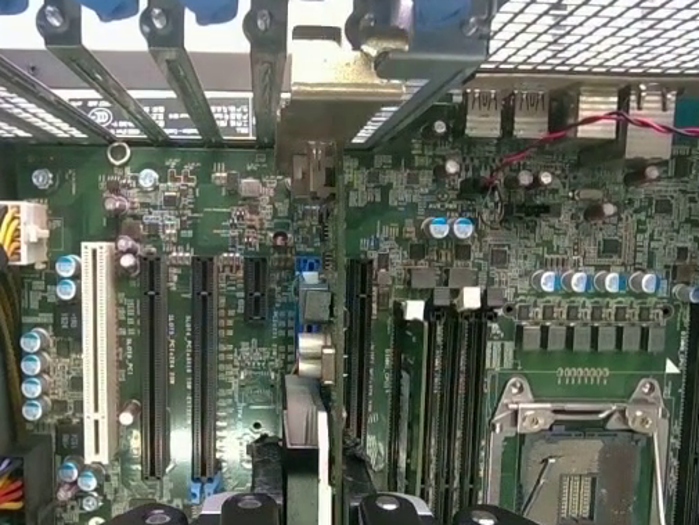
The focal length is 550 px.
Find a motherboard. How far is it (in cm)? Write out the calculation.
Location: (503, 315)
Endpoints: (23, 304), (687, 353)
Size in the image = √((687 − 23)² + (353 − 304)²) = 666 px
Physical size ≈ 27.4 cm
Distance from the camera = focal length × physical size ÷ size in the image = 550 × 27.4 ÷ 666 = 22.6 cm
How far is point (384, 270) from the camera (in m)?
0.219
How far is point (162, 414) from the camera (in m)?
0.221
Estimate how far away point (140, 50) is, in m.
0.112
